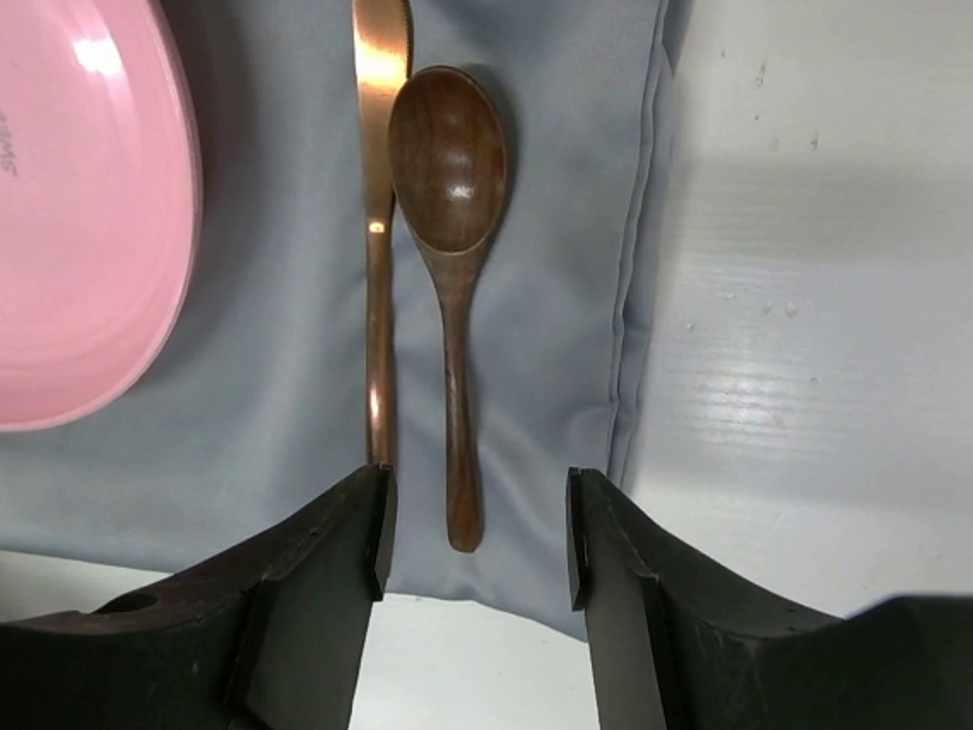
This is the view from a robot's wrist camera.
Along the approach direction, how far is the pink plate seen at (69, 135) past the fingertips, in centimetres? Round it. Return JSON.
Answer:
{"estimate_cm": 10}
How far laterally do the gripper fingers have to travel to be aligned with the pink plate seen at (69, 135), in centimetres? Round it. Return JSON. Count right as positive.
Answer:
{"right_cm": -12}
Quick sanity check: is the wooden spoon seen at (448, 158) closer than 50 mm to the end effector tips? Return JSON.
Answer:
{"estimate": false}
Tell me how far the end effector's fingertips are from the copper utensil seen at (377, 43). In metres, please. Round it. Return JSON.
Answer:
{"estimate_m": 0.12}
